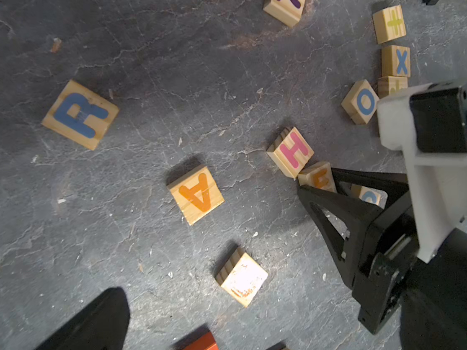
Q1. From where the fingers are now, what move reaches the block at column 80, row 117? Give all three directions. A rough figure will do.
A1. 0.11 metres to the left / 0.03 metres up / 0.09 metres forward

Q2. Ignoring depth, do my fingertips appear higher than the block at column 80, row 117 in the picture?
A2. no

